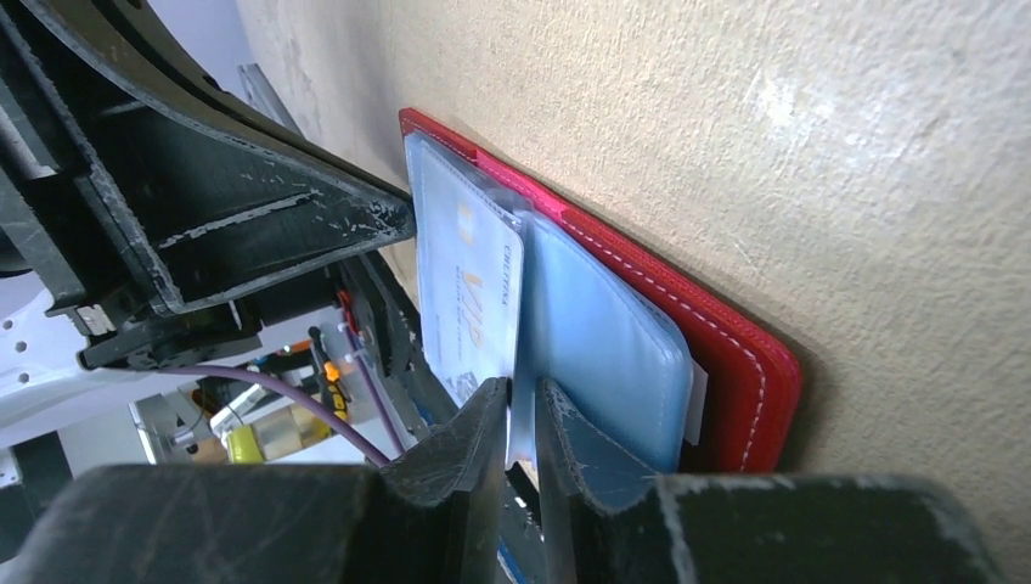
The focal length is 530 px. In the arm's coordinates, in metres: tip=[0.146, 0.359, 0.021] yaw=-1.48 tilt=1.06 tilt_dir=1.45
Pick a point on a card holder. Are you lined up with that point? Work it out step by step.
Card holder: at (745, 359)
Where the gripper would land, going straight down: (519, 392)
Error right in the image ~ 0.057 m
Error up in the image ~ 0.053 m
Image right, in the arm's axes = (cos(yaw), sin(yaw)) = (cos(-1.48), sin(-1.48)) = (0.091, -0.996)
Image up, in the arm's axes = (-sin(yaw), cos(yaw)) = (0.996, 0.091)
Move = error right * image right + error up * image up = 0.057 * (0.091, -0.996) + 0.053 * (0.996, 0.091) = (0.058, -0.052) m
Goal = tip + move = (0.146, 0.359) + (0.058, -0.052) = (0.204, 0.307) m
Distance to move = sqrt(0.058**2 + (-0.052)**2) = 0.078 m
Lined up (within 0.02 m)? 0.078 >= 0.02, so no
